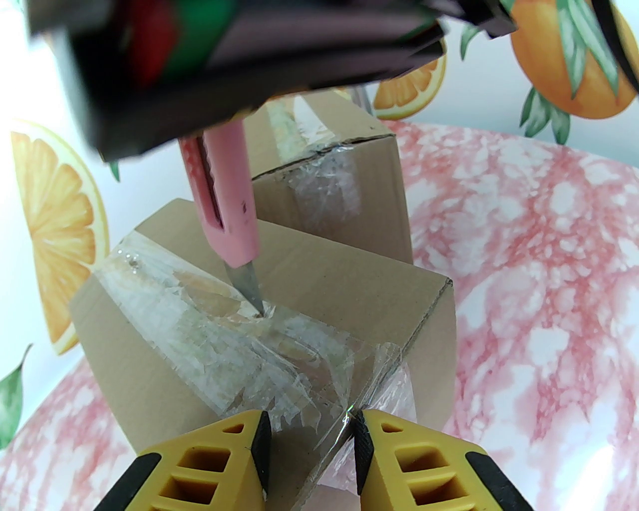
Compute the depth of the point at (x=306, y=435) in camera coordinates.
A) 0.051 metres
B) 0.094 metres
B) 0.094 metres
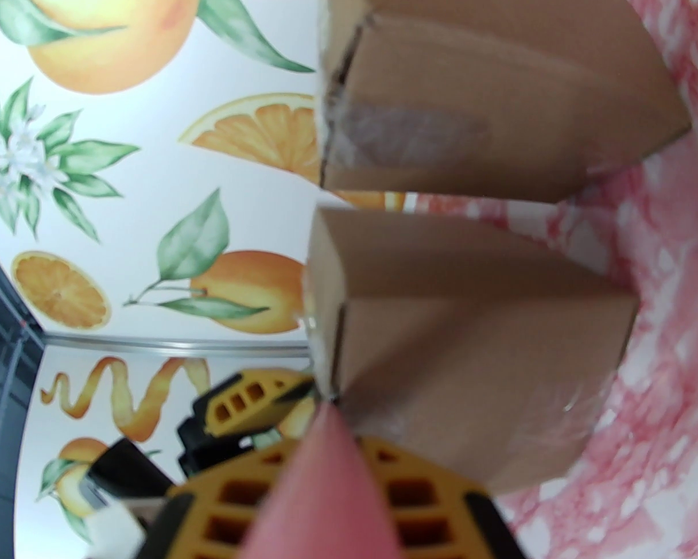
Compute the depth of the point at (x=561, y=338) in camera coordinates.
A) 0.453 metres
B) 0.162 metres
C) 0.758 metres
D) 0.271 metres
B) 0.162 metres
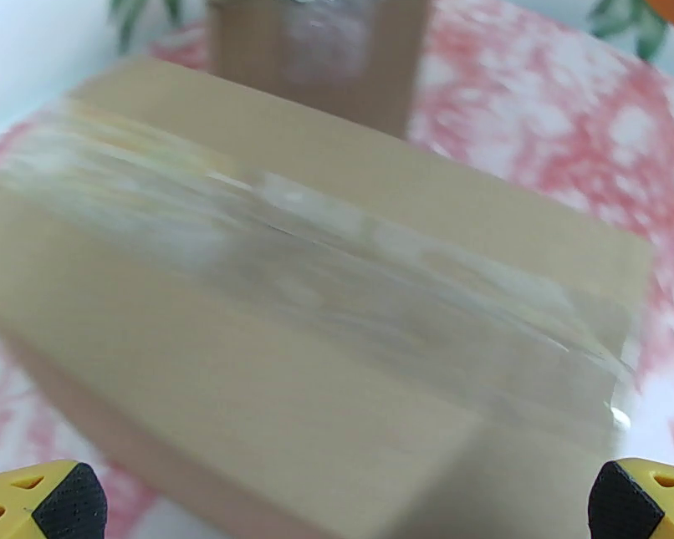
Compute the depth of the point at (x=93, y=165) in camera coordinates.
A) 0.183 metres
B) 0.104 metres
A) 0.183 metres
